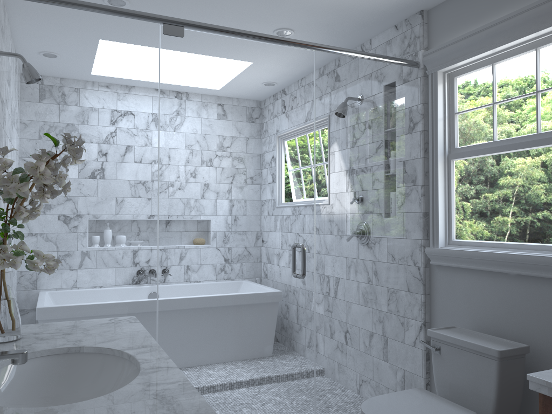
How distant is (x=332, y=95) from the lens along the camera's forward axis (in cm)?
685

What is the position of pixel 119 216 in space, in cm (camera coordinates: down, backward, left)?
(13, -616, 201)

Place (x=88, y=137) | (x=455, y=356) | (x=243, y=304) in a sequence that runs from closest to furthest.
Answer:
1. (x=455, y=356)
2. (x=243, y=304)
3. (x=88, y=137)

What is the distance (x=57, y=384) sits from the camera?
1.47 metres

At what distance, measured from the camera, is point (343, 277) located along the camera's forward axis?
218 inches

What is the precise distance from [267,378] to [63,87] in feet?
16.0

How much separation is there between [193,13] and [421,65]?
4.63ft

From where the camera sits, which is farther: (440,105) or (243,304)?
(243,304)

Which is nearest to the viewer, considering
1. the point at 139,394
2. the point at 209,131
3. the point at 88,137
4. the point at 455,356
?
the point at 139,394

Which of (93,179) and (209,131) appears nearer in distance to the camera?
(93,179)

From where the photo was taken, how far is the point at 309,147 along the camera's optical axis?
22.3 ft

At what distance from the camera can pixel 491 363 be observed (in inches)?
82.7

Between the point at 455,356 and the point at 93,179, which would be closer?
the point at 455,356

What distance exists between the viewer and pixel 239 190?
6.82 metres

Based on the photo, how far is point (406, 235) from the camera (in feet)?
18.5

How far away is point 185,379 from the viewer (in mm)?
1234

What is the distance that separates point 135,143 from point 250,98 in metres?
1.98

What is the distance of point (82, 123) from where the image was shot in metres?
6.62

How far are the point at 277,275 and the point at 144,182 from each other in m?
2.17

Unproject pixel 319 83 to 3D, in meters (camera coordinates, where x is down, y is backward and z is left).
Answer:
(-1.82, -7.04, -0.64)

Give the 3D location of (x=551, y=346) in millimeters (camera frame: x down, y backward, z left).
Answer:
(623, -2130, -1229)

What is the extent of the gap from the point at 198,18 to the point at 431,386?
263 centimetres

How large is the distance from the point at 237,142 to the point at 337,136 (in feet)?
5.11
